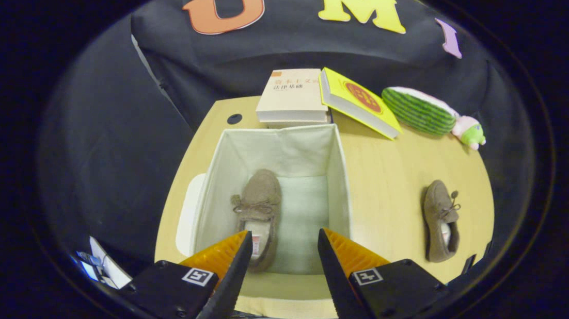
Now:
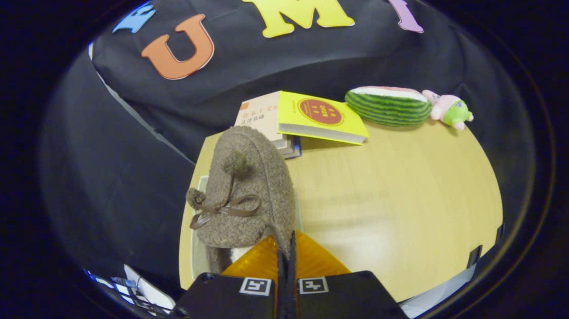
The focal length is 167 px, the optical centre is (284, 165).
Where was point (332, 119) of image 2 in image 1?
[374, 107]
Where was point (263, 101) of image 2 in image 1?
[300, 73]
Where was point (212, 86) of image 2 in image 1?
[245, 48]
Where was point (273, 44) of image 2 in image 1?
[325, 26]
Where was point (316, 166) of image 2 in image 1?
[347, 150]
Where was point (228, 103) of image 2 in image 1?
[256, 69]
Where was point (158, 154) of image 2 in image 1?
[157, 112]
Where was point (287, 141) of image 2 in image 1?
[327, 116]
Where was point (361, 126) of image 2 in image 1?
[396, 122]
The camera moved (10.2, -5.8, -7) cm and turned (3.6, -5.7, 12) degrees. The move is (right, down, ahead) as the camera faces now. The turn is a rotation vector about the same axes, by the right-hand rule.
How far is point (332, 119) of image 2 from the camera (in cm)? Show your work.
Same point in image 1: (374, 107)
Lens distortion: too large to triangulate
Depth: about 42.5 cm
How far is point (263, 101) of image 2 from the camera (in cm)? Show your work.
Same point in image 1: (300, 73)
Lens distortion: too large to triangulate
Depth: about 54.3 cm
